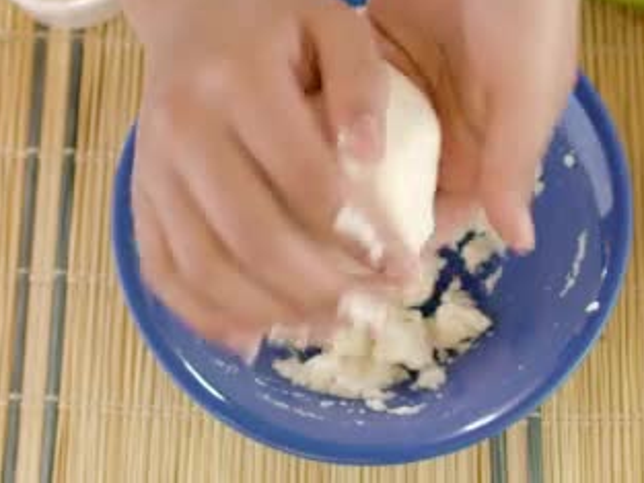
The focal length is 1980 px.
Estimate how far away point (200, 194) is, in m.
0.533
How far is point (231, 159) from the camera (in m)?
0.529
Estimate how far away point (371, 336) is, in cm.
66.8
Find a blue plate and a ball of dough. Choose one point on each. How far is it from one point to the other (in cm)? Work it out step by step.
Blue plate: at (488, 373), depth ~ 65.7 cm
Ball of dough: at (398, 175), depth ~ 57.2 cm
Difference across the image ~ 7.5 cm
Depth difference = 65.7 - 57.2 = 8.5 cm
Straight-line distance = sqrt(difference across the image**2 + depth difference**2) = sqrt(7.5**2 + 8.5**2) = 11.3 cm
